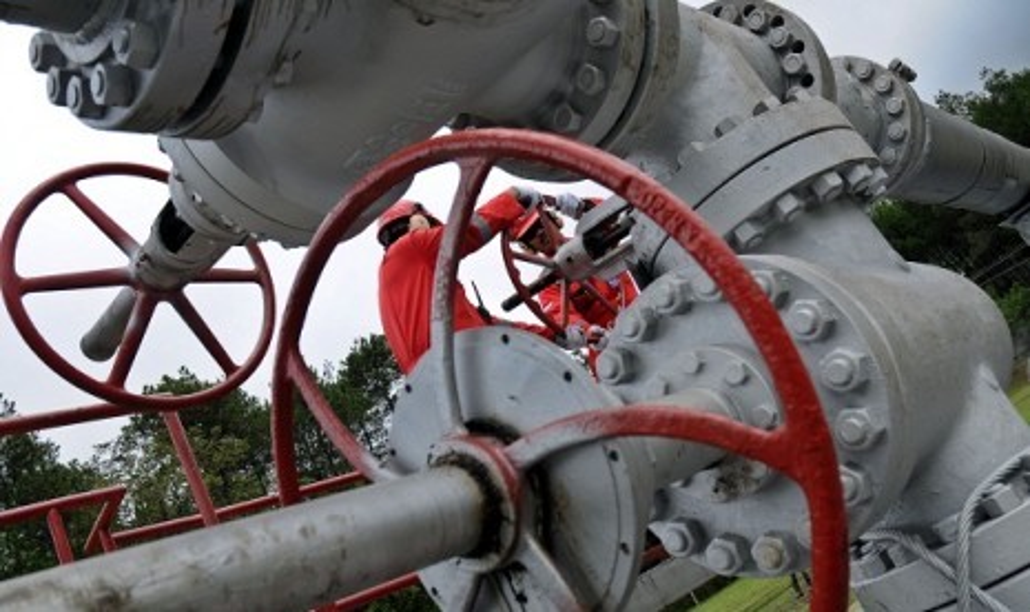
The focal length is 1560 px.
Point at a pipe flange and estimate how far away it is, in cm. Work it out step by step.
Position in the image: (745, 384)
Edges: (692, 269), (856, 531)
Apparent size = sqrt((856 - 692)**2 + (531 - 269)**2) = 309 px
Physical size ~ 66.2 cm
Depth = focal length * physical size / apparent size = 1560 * 66.2 / 309 = 334.2 cm
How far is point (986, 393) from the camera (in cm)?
353.9
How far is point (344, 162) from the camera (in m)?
3.471
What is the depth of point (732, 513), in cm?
338.6
